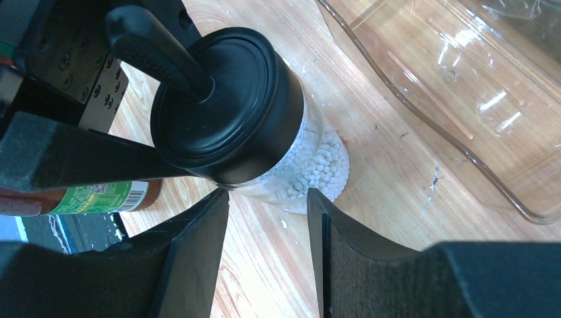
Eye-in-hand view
Estimate the distance between the camera and the surface at (309, 286).
A) 81.5in B) 7.7in C) 37.2in D) 16.9in
Answer: B
Distance from camera: which is greater, the surface at (450, 232) or the surface at (116, 232)?
A) the surface at (116, 232) B) the surface at (450, 232)
Answer: A
Quick one: the surface at (153, 302) or the surface at (44, 201), which is farther out from the camera?
A) the surface at (153, 302) B) the surface at (44, 201)
Answer: B
Need depth of the surface at (221, 268) from the camera.
A) 18.6in B) 2.0in C) 8.8in D) 4.2in
Answer: C
the depth at the surface at (518, 81)?
A) 3.4in B) 6.5in
Answer: B
